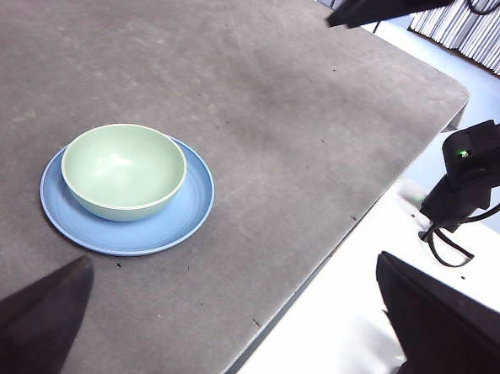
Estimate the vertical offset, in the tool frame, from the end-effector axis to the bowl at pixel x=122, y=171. down by 4.1 inches
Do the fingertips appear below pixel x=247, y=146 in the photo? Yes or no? yes
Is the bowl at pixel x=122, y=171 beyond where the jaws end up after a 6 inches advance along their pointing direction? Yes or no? yes
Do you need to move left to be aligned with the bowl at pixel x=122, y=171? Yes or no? yes
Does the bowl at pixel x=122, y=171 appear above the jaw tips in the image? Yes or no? yes
